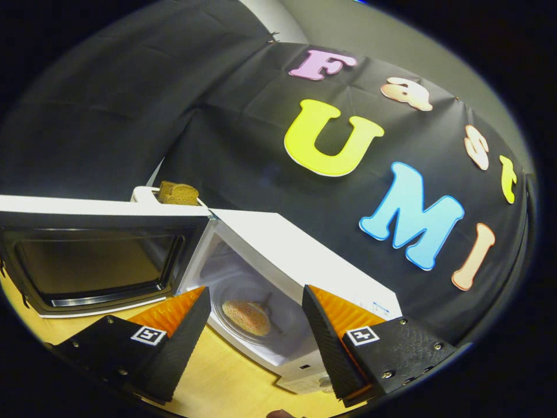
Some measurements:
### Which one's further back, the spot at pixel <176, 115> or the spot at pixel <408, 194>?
spot at pixel <176, 115>

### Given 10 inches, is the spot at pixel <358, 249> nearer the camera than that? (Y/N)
N

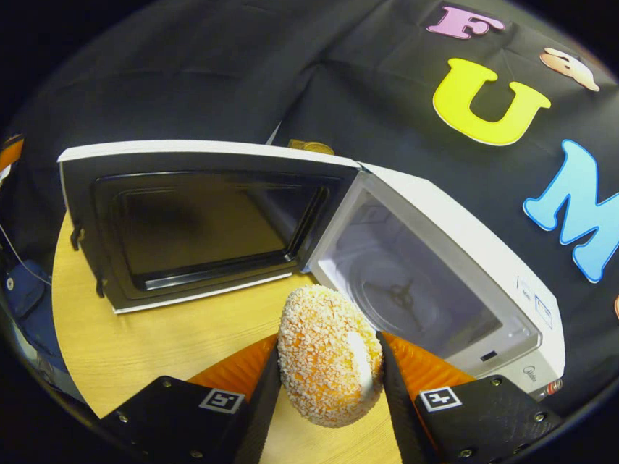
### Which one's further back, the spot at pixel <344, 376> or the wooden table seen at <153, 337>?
wooden table seen at <153, 337>

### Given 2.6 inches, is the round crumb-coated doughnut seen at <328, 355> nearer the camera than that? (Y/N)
N

